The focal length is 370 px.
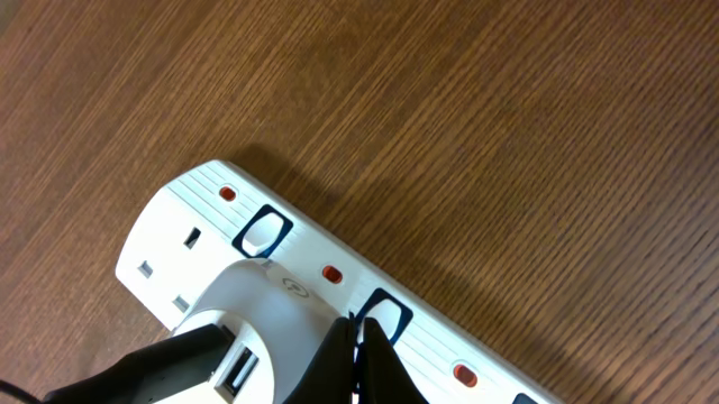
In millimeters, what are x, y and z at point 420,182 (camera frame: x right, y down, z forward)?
(26, -8, 146)

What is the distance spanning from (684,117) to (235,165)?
0.17 metres

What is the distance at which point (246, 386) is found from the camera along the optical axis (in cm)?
9.4

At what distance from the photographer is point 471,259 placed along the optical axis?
13.8 cm

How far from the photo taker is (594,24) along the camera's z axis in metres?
0.14

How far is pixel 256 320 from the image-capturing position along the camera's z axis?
0.313 ft

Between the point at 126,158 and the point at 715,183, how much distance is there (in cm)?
24.9

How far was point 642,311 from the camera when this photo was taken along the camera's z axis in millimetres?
121

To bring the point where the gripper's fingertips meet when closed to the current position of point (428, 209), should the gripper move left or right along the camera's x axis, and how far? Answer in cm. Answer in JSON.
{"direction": "right", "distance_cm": 2.9}

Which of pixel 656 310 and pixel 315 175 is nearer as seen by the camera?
pixel 656 310

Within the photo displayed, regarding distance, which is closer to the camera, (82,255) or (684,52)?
(684,52)

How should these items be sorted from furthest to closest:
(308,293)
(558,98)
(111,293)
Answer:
(111,293) → (558,98) → (308,293)

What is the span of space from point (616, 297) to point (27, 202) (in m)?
0.29

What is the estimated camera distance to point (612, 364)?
0.398 feet

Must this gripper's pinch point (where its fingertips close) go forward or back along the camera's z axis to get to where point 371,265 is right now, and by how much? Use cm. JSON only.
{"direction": "forward", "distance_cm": 4.0}

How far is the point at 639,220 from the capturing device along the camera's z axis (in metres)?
0.12

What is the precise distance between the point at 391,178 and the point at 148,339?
139 mm

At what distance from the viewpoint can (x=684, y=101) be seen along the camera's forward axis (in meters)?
0.12

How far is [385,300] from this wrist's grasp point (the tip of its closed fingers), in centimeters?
3.2

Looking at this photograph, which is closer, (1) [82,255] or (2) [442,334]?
(2) [442,334]

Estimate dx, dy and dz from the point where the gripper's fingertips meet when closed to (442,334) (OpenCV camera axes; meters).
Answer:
(0.029, 0.010, 0.026)

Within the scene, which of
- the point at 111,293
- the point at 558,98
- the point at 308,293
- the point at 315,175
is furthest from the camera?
the point at 111,293

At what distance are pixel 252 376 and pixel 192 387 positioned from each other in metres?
0.02

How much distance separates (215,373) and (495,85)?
13.8cm

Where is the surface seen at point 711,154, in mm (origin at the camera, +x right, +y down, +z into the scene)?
(119, -16, 120)

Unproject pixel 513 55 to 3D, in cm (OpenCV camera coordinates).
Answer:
(6.2, -5.7, 14.2)

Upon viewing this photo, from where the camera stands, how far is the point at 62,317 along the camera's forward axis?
189mm
